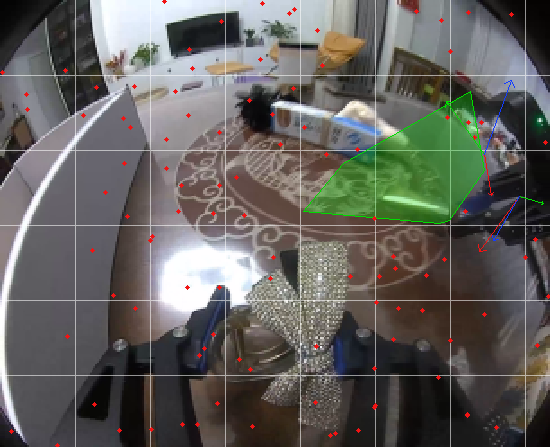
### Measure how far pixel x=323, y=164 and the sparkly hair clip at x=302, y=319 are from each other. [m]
0.196

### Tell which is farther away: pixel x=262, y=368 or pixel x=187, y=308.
pixel x=187, y=308

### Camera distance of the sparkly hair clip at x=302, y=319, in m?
0.086

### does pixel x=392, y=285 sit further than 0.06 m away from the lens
yep

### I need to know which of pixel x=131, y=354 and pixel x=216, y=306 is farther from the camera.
pixel x=216, y=306

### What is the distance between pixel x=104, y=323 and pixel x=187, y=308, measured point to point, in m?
0.077

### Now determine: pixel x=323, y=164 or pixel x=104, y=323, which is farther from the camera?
pixel x=323, y=164

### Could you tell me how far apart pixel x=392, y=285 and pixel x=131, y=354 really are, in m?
0.180

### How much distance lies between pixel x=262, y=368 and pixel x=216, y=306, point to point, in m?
0.042

